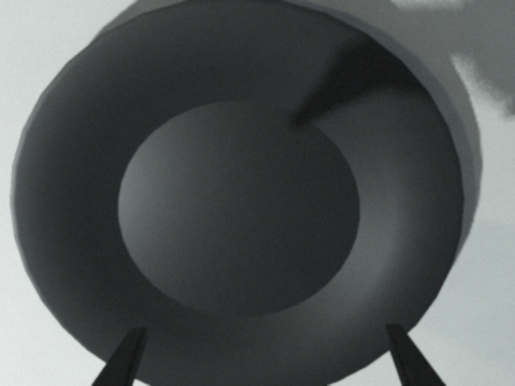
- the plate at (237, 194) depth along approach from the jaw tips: 4.2 inches
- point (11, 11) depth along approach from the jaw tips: 4.2 inches
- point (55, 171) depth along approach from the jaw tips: 3.6 inches
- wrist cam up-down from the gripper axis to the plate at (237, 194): 0.4 inches up
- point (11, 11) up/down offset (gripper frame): 4.2 inches up
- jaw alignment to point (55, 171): 4.3 inches left; 1.1 inches up
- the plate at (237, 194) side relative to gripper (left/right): Left
